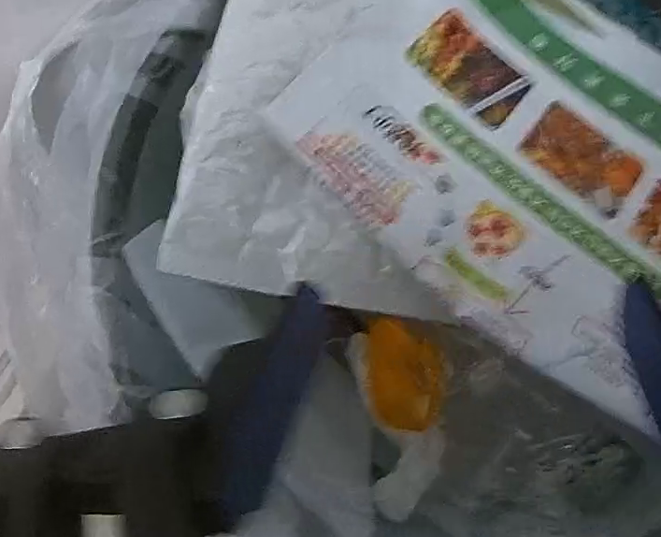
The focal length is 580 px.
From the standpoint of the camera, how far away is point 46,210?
18.8 centimetres

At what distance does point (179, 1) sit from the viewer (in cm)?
17.4

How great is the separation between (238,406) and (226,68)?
0.106m

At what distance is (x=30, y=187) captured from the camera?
19.5 cm

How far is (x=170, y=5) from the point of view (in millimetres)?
174

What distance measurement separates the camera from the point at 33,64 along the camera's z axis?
0.692 ft

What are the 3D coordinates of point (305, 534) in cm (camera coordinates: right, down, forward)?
(-1.0, 7.3, 14.6)

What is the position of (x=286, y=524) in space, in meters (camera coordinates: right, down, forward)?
(-0.015, 0.070, 0.147)

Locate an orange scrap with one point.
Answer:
(402, 372)

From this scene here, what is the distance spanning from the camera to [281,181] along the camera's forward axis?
16.1cm

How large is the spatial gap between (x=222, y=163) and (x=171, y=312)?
0.046 metres

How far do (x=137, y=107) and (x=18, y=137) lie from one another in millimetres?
73

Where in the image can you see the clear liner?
[48, 209]

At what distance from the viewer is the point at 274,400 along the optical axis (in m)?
0.095

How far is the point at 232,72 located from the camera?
158mm
